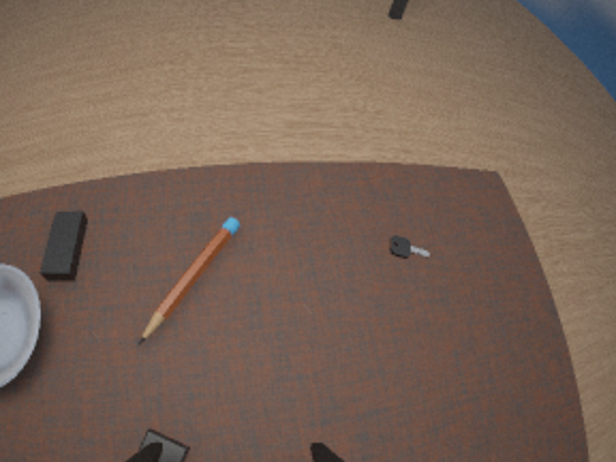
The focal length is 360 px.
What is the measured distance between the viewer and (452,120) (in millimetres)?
1538

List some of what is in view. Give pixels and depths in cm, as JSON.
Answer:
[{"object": "key", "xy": [405, 249], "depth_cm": 29.6}, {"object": "pencil", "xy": [191, 276], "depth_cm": 23.7}]

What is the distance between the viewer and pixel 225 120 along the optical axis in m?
1.223

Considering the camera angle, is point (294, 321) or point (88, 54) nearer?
point (294, 321)

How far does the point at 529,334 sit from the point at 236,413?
0.269m

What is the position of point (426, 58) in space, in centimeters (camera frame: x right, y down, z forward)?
(68.0, -98.9, 184.0)

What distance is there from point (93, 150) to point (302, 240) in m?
1.089

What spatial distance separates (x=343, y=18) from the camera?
190.9 centimetres

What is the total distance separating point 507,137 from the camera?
161.1cm

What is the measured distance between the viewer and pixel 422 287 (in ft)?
0.933

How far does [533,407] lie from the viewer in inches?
9.84

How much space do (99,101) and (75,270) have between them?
1272 millimetres

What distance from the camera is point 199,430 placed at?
0.193 metres

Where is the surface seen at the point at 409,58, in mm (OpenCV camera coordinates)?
(561, -945, 1782)

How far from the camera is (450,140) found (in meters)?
1.449

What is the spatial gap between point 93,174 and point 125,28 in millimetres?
1048

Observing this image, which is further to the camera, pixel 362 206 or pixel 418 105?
pixel 418 105

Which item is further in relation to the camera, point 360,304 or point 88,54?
point 88,54
